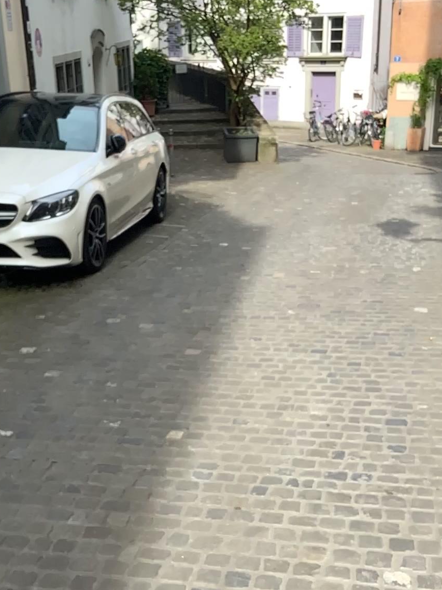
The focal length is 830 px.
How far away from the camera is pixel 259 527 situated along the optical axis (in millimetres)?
2963

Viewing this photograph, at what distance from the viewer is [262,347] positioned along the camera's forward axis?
4.84 m

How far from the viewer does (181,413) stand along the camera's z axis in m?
3.99

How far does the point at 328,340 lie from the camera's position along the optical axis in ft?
16.2

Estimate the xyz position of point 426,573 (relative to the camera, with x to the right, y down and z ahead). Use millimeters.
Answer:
(663, 899, 2661)

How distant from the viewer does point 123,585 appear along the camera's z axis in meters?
2.61

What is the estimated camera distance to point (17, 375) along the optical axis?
4530mm

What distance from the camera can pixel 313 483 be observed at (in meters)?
3.28

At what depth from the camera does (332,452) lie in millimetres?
3547

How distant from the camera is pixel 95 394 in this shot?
4.25 metres

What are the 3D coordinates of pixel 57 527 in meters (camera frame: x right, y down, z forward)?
(-0.59, 0.84, 2.97)
